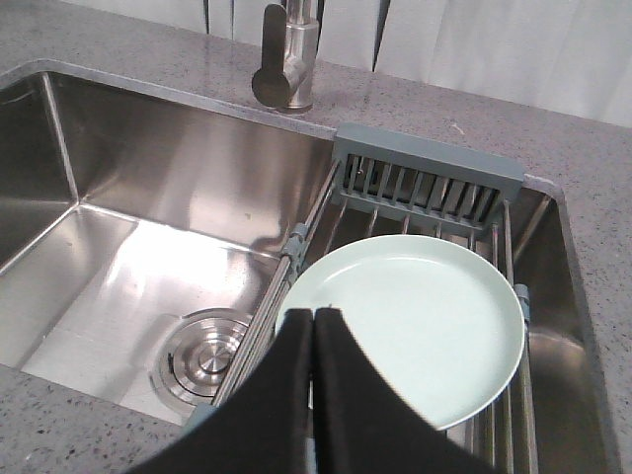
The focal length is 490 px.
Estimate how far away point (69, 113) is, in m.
0.596
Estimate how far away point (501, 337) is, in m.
0.355
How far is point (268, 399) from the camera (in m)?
0.077
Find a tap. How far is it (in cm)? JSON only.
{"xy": [281, 84], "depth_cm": 47.6}
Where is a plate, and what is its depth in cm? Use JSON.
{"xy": [433, 315], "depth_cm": 38.9}
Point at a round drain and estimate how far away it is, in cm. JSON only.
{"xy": [198, 353], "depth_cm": 54.2}
